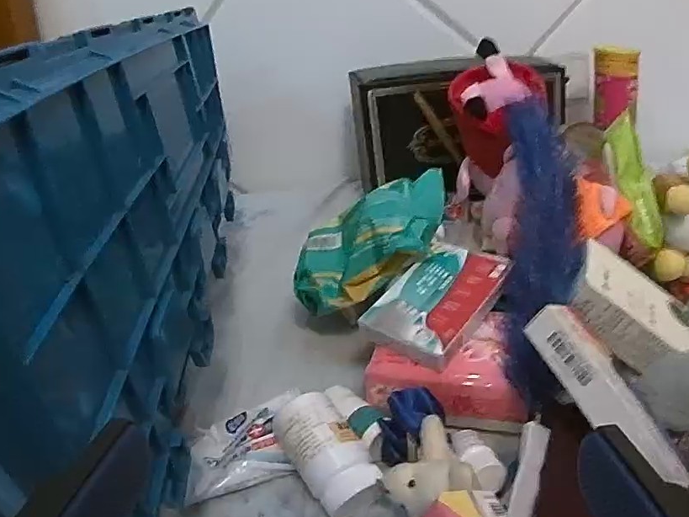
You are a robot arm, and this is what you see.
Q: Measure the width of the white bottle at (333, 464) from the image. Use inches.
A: 1.7 inches
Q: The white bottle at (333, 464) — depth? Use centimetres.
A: 30.1 centimetres
